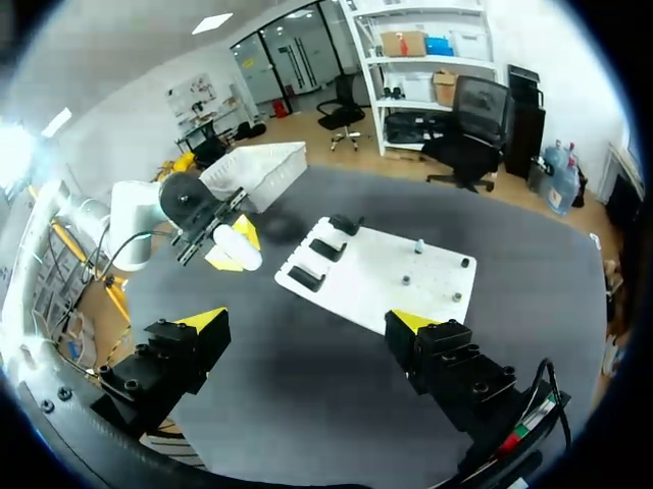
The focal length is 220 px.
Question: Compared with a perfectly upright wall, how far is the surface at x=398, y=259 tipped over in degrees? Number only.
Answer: 90

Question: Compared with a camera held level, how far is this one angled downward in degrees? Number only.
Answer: 46

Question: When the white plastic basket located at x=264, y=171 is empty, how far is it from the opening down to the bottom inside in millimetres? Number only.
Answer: 78

